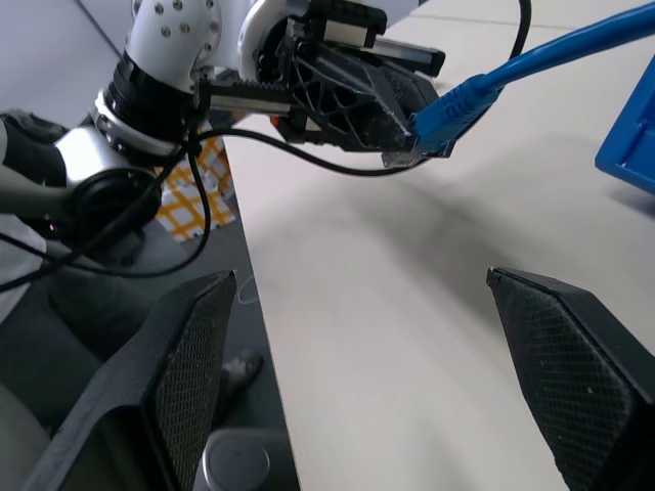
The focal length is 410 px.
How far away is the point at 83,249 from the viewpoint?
0.871 feet

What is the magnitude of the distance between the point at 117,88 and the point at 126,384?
10.15 inches

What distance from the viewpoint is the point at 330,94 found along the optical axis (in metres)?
0.136

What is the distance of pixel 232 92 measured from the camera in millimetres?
157

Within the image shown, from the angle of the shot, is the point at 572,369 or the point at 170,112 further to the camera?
the point at 170,112

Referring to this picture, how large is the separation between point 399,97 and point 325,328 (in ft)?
0.559

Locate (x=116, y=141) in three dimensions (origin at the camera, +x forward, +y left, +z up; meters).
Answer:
(0.271, 0.141, 0.073)

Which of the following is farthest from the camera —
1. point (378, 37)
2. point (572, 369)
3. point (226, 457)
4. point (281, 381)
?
point (226, 457)

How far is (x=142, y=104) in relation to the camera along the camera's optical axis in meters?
0.256

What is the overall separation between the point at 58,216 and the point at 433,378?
252mm

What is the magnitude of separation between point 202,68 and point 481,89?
0.668 feet

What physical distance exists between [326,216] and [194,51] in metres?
0.165

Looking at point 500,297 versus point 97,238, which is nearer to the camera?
point 500,297

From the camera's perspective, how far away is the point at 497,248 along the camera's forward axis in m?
0.245

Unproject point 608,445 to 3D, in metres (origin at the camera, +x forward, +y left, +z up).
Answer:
(0.060, -0.043, -0.030)

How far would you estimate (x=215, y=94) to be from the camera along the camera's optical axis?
0.507ft

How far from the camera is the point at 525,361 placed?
8.5cm

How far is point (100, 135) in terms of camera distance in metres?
0.277

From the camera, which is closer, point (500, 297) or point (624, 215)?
point (500, 297)

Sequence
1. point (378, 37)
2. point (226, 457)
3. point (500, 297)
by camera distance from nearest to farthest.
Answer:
1. point (500, 297)
2. point (378, 37)
3. point (226, 457)

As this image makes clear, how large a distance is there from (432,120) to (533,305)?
0.050m

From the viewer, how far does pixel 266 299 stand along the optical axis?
0.307 metres

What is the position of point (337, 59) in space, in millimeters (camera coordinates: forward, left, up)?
(137, -5, 65)
